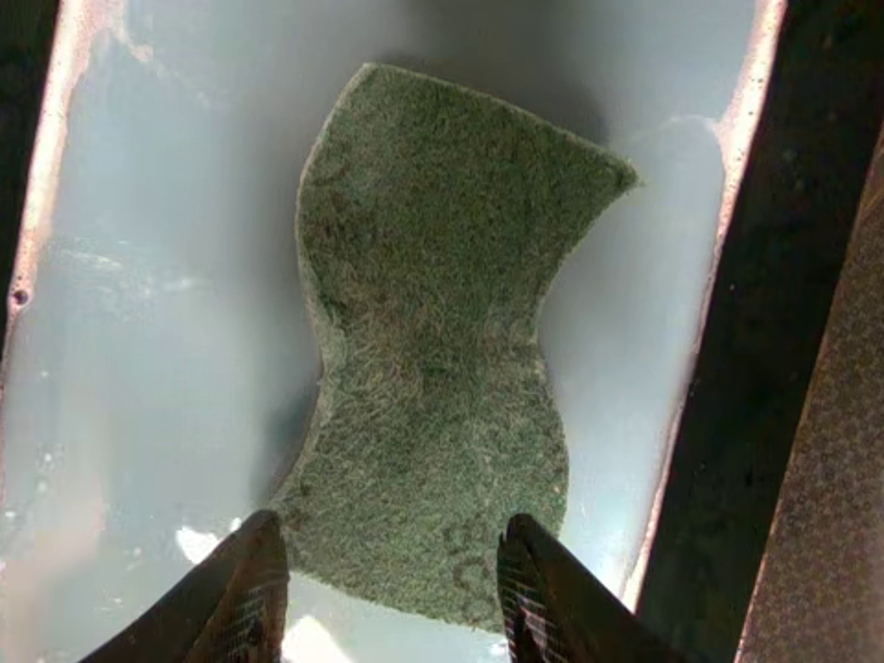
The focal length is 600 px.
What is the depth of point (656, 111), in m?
0.154
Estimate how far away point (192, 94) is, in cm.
14.4
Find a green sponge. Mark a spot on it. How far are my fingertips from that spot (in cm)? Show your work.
Where the fingertips would meet: pixel (386, 543), depth ≈ 9.5 cm
Green sponge: pixel (435, 332), depth ≈ 13.3 cm
Forward = object depth - fingertip depth = 13.3 - 9.5 = 3.8 cm
Right of the fingertips ≈ 1.0 cm
Down from the fingertips ≈ -3.4 cm
Total distance = √(forward² + right² + down²) = √(3.8² + 1.0² + (-3.4)²) = 5.2 cm
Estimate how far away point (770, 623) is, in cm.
17.3
